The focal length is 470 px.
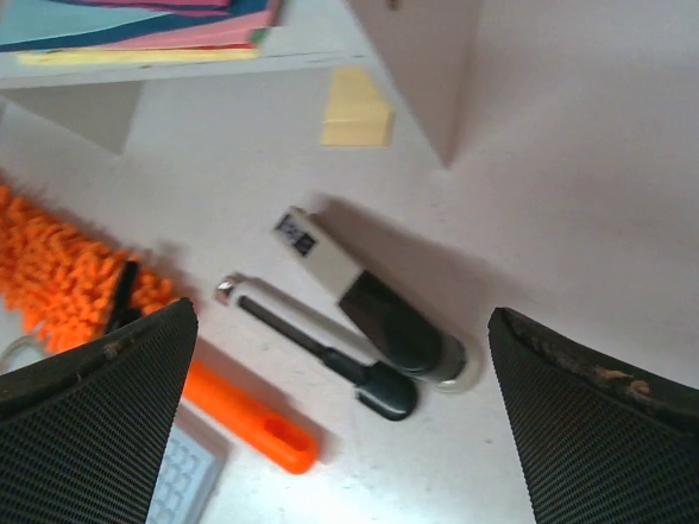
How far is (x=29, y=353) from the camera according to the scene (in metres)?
0.43

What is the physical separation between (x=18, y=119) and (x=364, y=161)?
1.531ft

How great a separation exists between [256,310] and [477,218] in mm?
157

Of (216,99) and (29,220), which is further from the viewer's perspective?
(29,220)

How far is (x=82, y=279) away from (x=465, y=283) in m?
0.29

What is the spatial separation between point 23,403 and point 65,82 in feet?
0.98

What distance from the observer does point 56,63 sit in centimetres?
29.2

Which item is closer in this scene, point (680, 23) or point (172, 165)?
point (680, 23)

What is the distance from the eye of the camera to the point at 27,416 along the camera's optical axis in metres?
0.07

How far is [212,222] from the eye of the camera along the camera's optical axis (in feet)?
1.22

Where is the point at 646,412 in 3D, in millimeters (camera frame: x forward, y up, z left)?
(73, -24, -46)

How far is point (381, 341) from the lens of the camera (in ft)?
0.75

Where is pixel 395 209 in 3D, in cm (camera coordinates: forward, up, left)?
(30.5, 3.4, -3.0)

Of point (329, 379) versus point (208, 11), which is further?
point (329, 379)

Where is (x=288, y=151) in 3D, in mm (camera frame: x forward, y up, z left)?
(354, 83, 46)

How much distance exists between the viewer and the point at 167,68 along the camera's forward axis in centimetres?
24.7

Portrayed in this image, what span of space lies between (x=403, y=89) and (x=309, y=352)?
0.16 m

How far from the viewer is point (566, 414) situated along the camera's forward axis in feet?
0.33

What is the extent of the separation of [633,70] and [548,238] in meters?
0.10

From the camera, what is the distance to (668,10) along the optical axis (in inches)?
10.21

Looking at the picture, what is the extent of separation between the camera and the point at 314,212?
0.33 meters

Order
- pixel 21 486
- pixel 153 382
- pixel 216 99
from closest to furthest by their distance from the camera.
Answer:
1. pixel 21 486
2. pixel 153 382
3. pixel 216 99

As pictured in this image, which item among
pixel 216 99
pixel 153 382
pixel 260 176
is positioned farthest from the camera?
pixel 216 99
